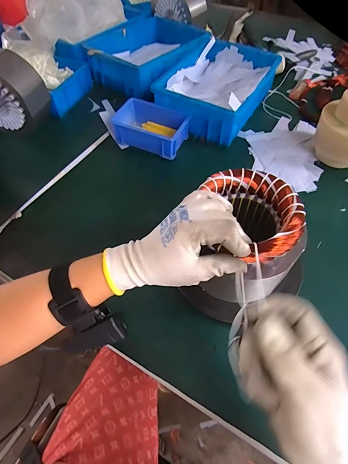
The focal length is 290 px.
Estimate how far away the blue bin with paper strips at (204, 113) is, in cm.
66.2
